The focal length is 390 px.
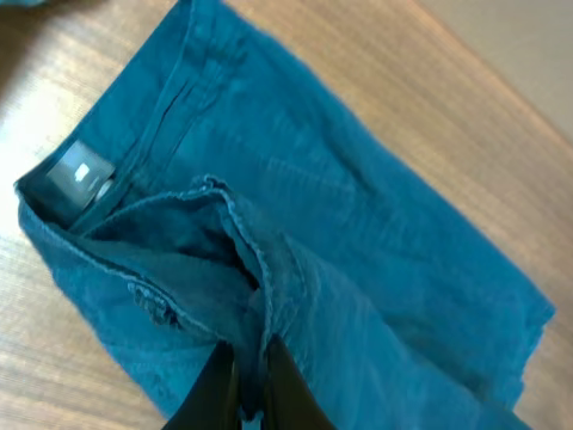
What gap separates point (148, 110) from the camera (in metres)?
0.273

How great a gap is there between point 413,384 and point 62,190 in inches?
12.52

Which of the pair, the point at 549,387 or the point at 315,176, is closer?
the point at 315,176

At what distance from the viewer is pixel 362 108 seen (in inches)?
14.50

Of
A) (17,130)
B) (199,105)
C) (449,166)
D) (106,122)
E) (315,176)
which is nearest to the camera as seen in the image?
(17,130)

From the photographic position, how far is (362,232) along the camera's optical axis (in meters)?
0.351

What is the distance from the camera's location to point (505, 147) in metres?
0.459

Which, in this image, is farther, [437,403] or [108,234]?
[437,403]

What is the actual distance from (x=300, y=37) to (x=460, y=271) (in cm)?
27.2

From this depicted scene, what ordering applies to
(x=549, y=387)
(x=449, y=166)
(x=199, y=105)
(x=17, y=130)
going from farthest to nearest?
(x=549, y=387) → (x=449, y=166) → (x=199, y=105) → (x=17, y=130)

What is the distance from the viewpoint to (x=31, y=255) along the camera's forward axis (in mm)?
231

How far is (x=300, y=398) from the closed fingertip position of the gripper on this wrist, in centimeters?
3.4

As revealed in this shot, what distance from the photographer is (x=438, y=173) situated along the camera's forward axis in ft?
1.331

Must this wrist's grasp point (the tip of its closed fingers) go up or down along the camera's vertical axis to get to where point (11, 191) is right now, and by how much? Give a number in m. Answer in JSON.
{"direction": "up", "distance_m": 0.049}

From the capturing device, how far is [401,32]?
0.402 m

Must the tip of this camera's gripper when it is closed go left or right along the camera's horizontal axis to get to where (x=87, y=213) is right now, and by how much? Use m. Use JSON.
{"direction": "left", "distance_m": 0.122}

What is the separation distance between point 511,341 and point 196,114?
39.1 cm

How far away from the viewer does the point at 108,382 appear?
24.3 cm

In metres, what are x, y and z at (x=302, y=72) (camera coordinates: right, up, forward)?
(0.013, 0.121, 0.332)

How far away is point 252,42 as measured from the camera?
31.3cm

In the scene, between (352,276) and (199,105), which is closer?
(199,105)

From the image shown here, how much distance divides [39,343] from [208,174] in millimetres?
157

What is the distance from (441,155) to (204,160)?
25.0 cm

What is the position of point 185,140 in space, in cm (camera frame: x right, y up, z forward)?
(-7.6, 5.6, 28.5)

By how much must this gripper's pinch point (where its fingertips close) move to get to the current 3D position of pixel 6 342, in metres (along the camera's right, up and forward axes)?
(-0.161, -0.043, 0.125)

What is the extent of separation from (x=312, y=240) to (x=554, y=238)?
33.6 cm

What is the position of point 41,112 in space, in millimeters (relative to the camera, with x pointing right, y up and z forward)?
(-162, 67, 241)
